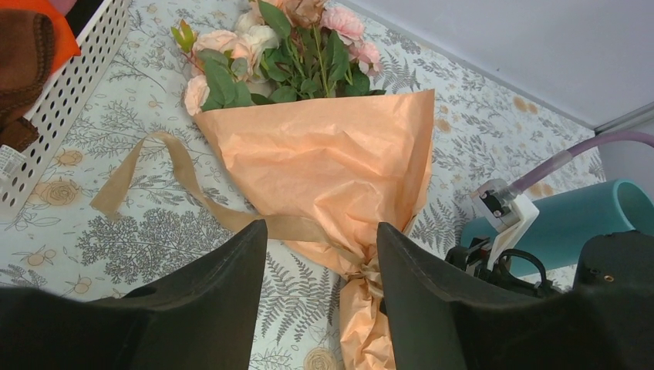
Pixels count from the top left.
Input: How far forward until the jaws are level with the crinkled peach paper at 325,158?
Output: 20.1 cm
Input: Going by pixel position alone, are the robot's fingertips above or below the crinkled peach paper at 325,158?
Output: below
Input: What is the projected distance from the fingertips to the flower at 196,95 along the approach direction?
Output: 24.6 cm
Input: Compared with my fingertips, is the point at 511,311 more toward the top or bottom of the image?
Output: bottom
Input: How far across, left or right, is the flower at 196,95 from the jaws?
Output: 15.1 cm to the left
